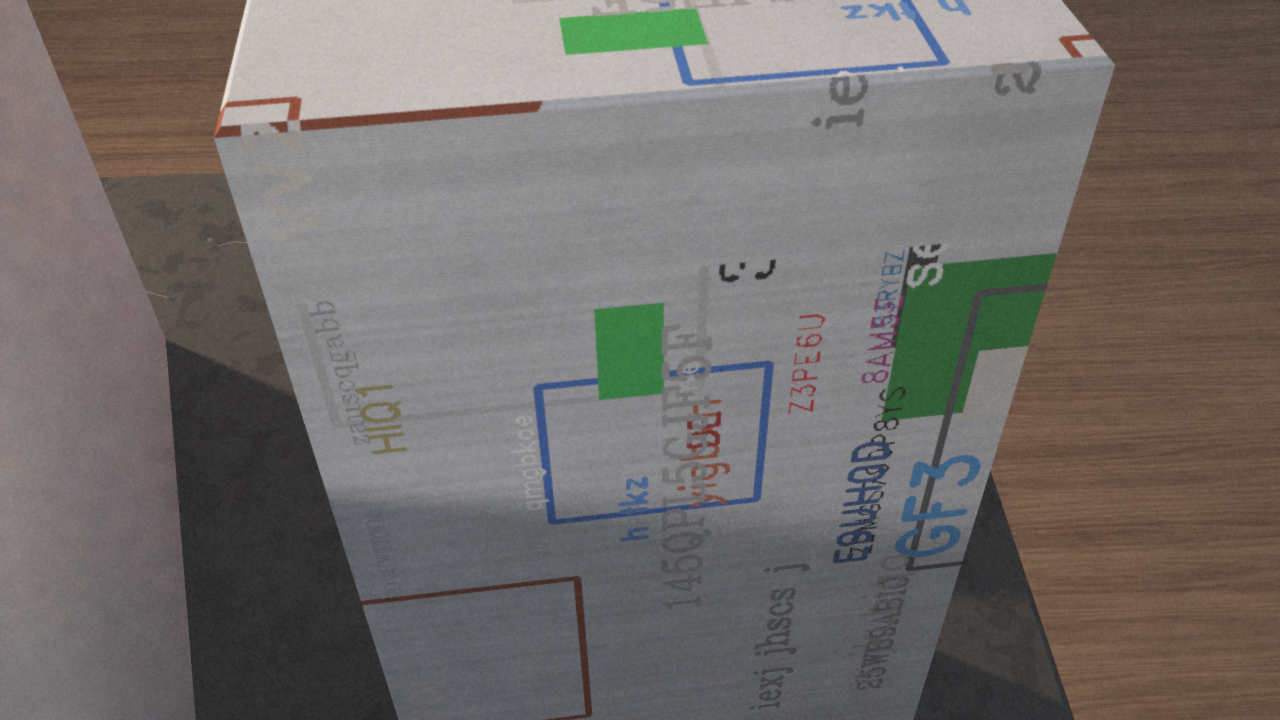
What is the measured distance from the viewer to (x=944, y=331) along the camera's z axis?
0.150 m

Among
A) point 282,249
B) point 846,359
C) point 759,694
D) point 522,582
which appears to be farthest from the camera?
point 759,694

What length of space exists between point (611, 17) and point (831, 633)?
11.4 cm

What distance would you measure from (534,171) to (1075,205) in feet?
5.374

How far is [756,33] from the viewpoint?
0.129 meters

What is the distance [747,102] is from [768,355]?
0.038 m

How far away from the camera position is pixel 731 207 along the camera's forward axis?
13.1 cm

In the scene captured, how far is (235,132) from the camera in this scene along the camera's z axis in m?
0.117

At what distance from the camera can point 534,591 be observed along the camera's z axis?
7.01 inches

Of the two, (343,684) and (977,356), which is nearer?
(977,356)

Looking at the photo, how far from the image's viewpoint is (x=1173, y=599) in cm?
115.6

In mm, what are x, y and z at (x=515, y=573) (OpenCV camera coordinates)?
(-19, 32, 174)

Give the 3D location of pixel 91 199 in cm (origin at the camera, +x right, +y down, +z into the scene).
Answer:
(-13.3, -3.9, 28.0)

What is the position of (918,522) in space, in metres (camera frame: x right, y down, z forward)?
(0.043, 0.025, 0.179)

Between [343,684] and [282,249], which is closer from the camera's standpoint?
[282,249]

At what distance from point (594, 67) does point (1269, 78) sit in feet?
6.758

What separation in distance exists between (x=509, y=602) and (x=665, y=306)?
0.208 ft

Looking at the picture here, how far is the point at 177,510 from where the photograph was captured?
29.0cm

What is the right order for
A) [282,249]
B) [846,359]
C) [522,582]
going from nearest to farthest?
1. [282,249]
2. [846,359]
3. [522,582]

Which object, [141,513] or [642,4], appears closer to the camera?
[642,4]

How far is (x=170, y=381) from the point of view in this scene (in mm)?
325

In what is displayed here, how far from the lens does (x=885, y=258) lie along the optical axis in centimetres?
14.0

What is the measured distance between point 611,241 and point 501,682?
9.5 cm
